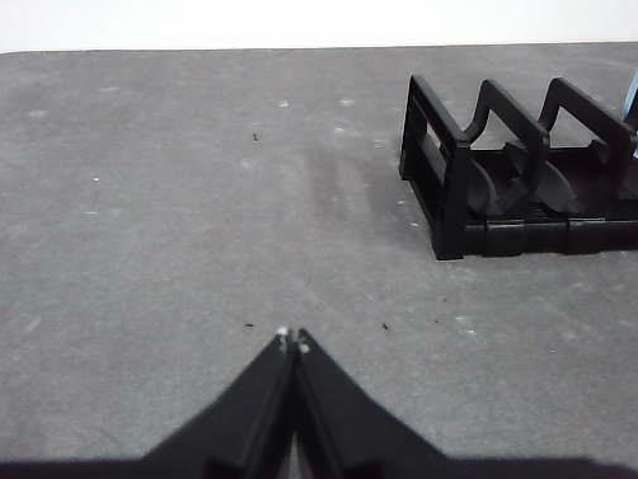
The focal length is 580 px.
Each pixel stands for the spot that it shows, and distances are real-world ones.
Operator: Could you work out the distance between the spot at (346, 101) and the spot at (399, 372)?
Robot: 372 millimetres
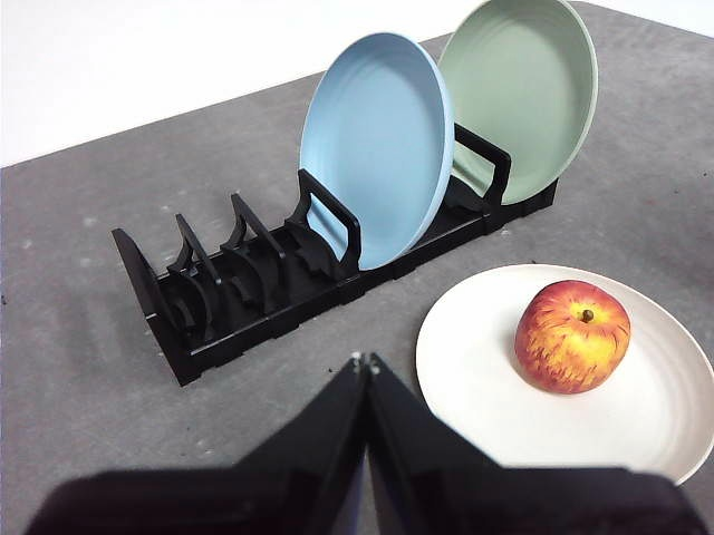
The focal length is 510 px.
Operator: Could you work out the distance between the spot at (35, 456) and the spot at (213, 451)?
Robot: 128 millimetres
